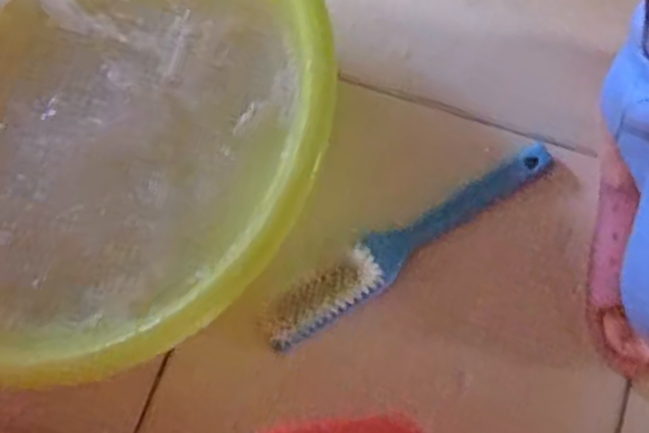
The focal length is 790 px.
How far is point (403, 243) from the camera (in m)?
0.522
